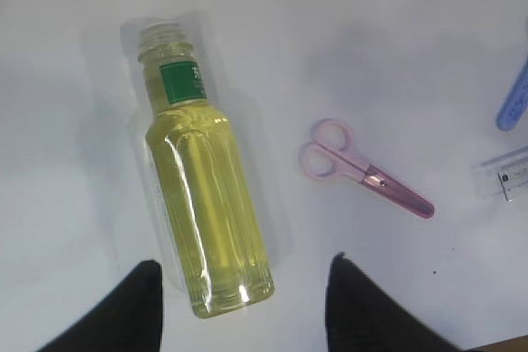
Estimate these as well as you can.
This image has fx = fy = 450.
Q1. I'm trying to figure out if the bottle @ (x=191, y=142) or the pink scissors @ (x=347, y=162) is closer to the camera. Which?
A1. Going with the bottle.

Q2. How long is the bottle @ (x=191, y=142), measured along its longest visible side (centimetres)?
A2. Around 20.5 cm long.

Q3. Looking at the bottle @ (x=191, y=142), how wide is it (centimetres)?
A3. Just about 6.0 cm.

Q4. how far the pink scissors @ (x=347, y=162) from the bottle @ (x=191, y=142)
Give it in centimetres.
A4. Just about 14.1 cm.

